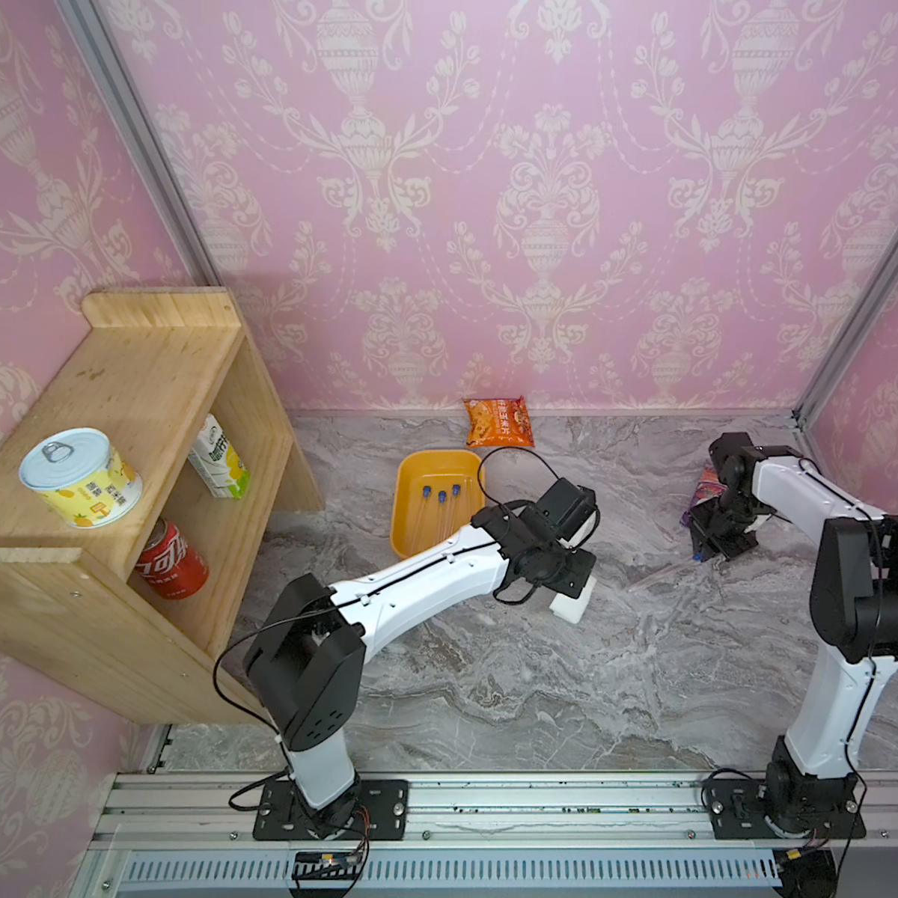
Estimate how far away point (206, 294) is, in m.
0.703
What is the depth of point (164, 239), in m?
0.904
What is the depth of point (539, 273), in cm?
99.7
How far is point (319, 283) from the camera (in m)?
1.020
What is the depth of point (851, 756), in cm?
62.5
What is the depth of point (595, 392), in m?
1.222
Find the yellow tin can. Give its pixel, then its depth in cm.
(110, 489), 52.7 cm
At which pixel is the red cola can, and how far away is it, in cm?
(166, 563), 66.2 cm
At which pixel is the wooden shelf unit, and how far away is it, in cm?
(111, 541), 53.1 cm
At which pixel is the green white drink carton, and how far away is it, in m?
(225, 477), 0.790 m
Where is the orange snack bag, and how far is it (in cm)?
(504, 421), 116.6 cm
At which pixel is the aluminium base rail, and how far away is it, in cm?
(653, 826), 74.4 cm
